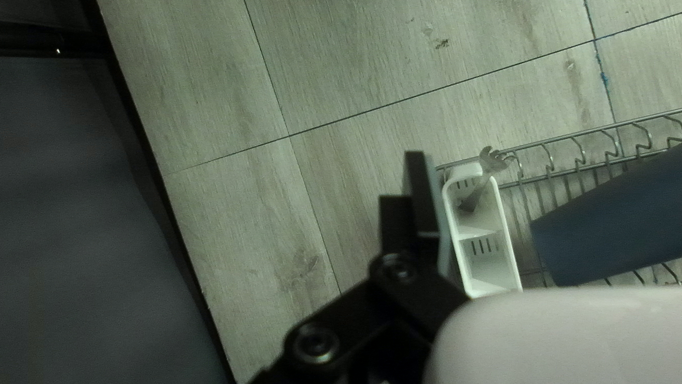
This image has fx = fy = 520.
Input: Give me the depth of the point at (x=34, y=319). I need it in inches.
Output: 18.5 inches
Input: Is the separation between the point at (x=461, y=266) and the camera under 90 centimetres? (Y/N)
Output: Y
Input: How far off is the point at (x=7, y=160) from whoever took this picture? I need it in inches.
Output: 19.4 inches
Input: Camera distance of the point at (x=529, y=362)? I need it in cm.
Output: 7.0 centimetres
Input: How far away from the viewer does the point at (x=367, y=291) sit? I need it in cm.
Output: 10.6 centimetres
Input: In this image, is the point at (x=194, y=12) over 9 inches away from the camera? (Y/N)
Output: Y
